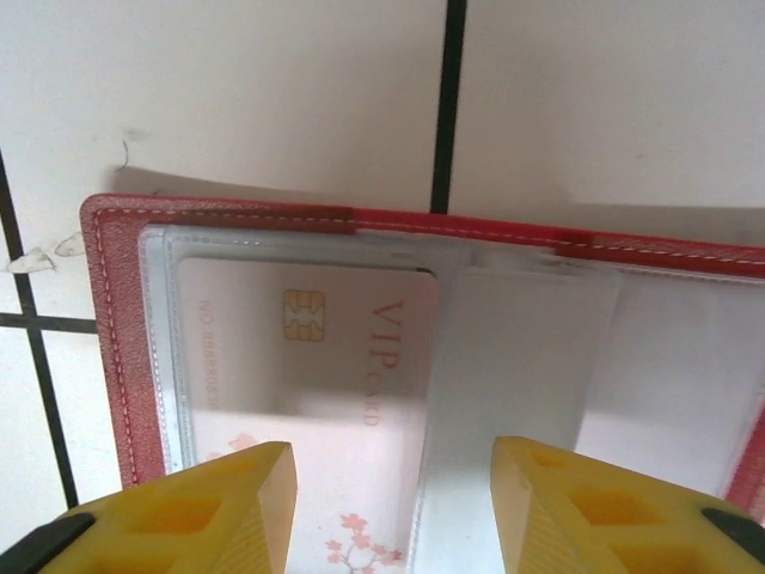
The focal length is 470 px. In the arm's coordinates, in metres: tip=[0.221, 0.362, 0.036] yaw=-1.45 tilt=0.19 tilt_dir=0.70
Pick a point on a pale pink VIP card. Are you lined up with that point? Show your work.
Pale pink VIP card: pixel (323, 359)
Where the gripper would land: (399, 417)
Error right in the picture: about -0.017 m
Error up in the picture: about 0.014 m
Picture right, in the arm's axes = (cos(yaw), sin(yaw)) = (cos(-1.45), sin(-1.45)) = (0.121, -0.993)
Picture up, in the arm's axes = (-sin(yaw), cos(yaw)) = (0.993, 0.121)
Move = error right * picture right + error up * picture up = -0.017 * (0.121, -0.993) + 0.014 * (0.993, 0.121) = (0.012, 0.019) m
Target = tip + move = (0.221, 0.362) + (0.012, 0.019) = (0.233, 0.381) m
Distance to move = sqrt(0.012^2 + 0.019^2) = 0.022 m
Lined up (within 0.02 m)? 0.022 >= 0.02, so no
